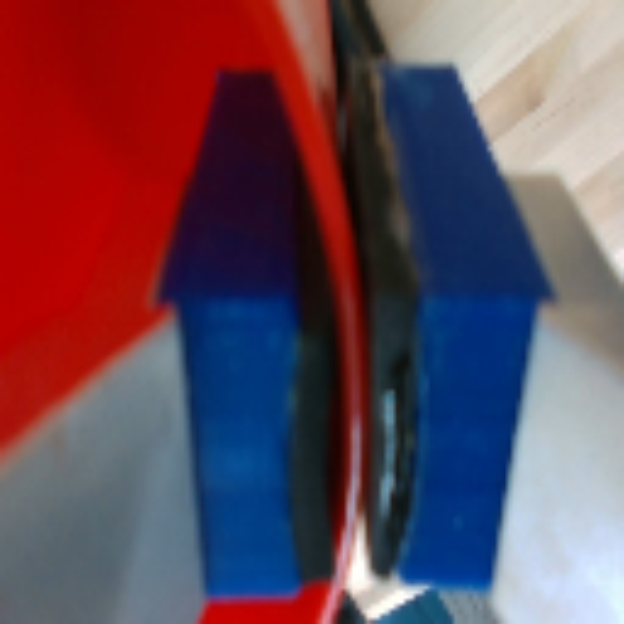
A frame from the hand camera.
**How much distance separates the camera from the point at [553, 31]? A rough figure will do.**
47 centimeters

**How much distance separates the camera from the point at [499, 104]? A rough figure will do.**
50 centimeters

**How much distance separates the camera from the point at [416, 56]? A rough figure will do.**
48 centimeters

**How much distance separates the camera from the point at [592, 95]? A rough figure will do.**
49 centimeters

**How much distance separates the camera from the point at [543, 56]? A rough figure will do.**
48 centimeters

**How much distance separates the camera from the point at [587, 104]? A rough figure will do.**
50 centimeters

